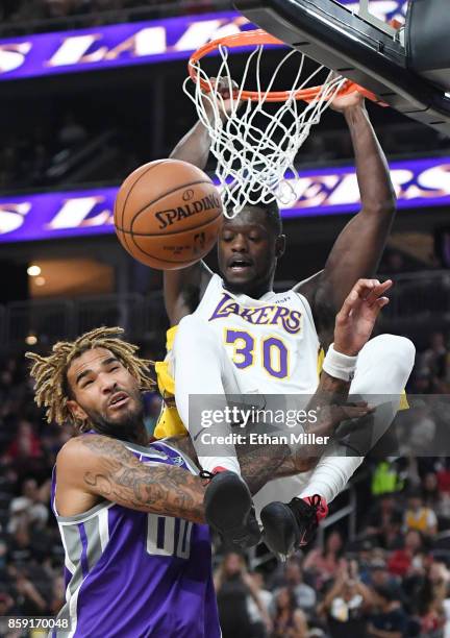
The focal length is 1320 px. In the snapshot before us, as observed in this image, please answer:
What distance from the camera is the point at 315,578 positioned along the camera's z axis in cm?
1023

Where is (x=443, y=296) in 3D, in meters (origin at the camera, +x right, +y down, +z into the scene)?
(2.23, -0.23, 13.52)

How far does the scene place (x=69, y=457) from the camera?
4.59m

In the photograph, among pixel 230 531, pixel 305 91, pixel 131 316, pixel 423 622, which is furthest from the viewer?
pixel 131 316

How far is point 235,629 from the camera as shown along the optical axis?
9.62 metres

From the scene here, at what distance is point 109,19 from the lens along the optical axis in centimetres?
1523

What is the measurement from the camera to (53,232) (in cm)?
1459

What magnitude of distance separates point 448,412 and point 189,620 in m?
1.98

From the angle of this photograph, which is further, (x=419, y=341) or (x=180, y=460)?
(x=419, y=341)

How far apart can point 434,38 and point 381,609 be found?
5935mm

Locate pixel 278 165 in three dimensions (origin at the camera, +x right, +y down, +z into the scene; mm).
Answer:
(220, -629, 5414)

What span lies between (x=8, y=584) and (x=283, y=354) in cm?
631

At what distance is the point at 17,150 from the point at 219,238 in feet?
40.2

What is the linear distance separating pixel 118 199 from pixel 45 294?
43.5 feet

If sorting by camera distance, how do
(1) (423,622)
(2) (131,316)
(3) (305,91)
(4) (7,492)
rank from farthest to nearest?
(2) (131,316) → (4) (7,492) → (1) (423,622) → (3) (305,91)

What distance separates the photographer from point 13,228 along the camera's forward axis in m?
14.8

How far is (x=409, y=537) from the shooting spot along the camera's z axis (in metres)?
10.4

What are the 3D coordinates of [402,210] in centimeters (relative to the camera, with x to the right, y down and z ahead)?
(189, -116, 1405)

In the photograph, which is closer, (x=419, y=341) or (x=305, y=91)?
(x=305, y=91)

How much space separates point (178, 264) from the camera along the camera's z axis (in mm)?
4871

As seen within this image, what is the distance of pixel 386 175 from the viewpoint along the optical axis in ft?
17.3

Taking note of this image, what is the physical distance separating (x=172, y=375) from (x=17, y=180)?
1132 cm

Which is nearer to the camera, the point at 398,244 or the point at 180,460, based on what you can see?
the point at 180,460
